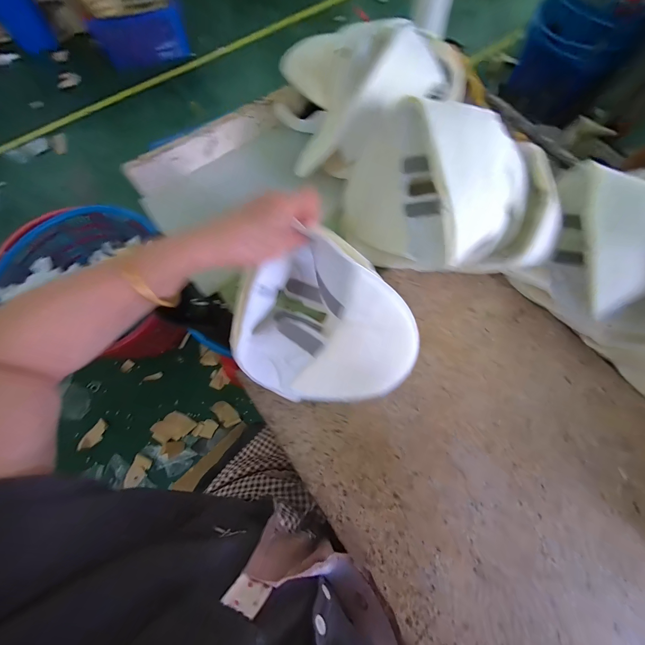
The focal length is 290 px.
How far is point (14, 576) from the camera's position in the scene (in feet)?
0.481

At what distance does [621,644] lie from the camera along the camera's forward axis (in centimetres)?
28.0

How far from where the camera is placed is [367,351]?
33.2 cm

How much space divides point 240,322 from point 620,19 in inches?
74.73

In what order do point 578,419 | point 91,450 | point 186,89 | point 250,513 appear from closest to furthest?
point 250,513
point 578,419
point 91,450
point 186,89

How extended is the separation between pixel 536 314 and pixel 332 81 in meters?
0.459

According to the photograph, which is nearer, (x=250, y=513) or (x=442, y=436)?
(x=250, y=513)

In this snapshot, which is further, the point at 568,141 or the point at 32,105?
the point at 32,105

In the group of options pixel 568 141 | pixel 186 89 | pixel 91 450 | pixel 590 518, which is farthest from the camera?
pixel 186 89

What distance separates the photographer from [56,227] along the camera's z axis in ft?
3.178

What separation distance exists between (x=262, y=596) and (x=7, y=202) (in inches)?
70.52

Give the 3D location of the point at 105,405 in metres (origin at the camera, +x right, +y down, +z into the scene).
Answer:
(-0.764, 0.294, 1.038)

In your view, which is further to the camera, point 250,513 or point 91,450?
point 91,450

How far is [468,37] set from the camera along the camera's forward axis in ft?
4.772

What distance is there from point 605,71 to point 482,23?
58.9cm

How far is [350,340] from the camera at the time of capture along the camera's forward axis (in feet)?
1.087

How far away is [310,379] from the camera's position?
34.2 cm

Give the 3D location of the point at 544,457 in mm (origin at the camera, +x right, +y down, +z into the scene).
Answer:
(255, 155, 338)

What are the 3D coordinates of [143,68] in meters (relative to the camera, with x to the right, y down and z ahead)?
(-0.963, -1.371, 1.585)

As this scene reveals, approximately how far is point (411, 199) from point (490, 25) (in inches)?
69.46

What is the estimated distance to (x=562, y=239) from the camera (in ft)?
1.213

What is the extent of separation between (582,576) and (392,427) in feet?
0.759

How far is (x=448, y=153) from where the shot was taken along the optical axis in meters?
0.290
